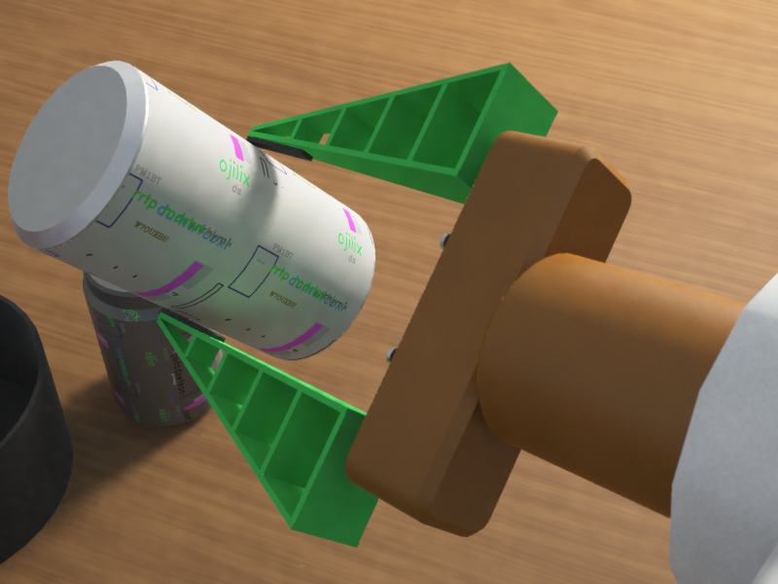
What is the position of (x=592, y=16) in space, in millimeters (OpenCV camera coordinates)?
(212, -288, 1065)

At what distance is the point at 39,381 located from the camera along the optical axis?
600mm

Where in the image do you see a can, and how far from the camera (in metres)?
[188, 214], 0.320 metres

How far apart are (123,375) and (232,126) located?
1.115 ft

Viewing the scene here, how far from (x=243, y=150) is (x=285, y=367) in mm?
402

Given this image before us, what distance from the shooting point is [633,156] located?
0.906 m

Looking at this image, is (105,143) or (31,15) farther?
(31,15)

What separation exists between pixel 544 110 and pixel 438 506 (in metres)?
0.121

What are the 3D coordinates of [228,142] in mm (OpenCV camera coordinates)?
(-53, -49, 338)

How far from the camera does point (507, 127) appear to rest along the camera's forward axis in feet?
0.950

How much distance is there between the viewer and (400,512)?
652mm

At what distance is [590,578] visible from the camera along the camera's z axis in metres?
0.623

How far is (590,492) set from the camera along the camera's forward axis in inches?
26.17

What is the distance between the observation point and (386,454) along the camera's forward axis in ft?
0.847

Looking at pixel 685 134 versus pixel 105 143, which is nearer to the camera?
pixel 105 143

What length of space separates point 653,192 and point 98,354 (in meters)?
0.474

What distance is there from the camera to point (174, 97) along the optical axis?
12.87 inches

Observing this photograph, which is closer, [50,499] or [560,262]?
[560,262]
